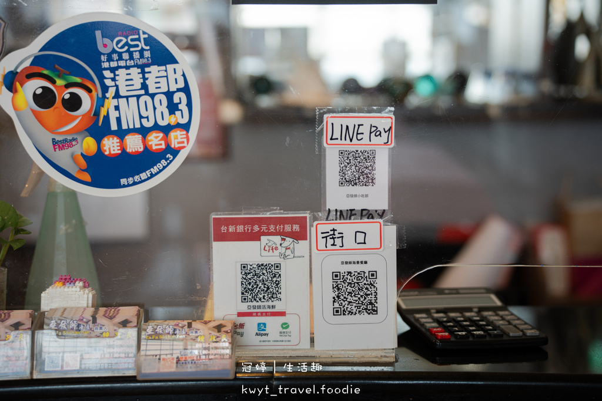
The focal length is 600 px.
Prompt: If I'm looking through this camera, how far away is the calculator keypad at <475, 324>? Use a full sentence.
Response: From the viewpoint of this photo, the calculator keypad at <475, 324> is 63.6cm away.

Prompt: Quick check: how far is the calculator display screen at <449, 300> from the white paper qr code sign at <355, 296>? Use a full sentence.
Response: The distance separating the calculator display screen at <449, 300> and the white paper qr code sign at <355, 296> is roughly 17.3cm.

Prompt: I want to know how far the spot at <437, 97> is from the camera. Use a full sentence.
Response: The distance between the camera and the spot at <437, 97> comes out to 58.5cm.

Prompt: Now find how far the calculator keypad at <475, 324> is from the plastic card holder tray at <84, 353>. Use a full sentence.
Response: The direct distance between the plastic card holder tray at <84, 353> and the calculator keypad at <475, 324> works out to 39.1cm.

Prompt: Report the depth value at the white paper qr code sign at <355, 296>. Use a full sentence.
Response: From where the picture was taken, the white paper qr code sign at <355, 296> is about 59.0cm away.

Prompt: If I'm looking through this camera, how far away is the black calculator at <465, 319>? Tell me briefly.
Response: The depth of the black calculator at <465, 319> is 65.0cm.

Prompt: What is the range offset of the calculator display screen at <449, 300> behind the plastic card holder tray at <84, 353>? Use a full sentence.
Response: The distance from the camera to the calculator display screen at <449, 300> exceeds that to the plastic card holder tray at <84, 353> by 16.6cm.

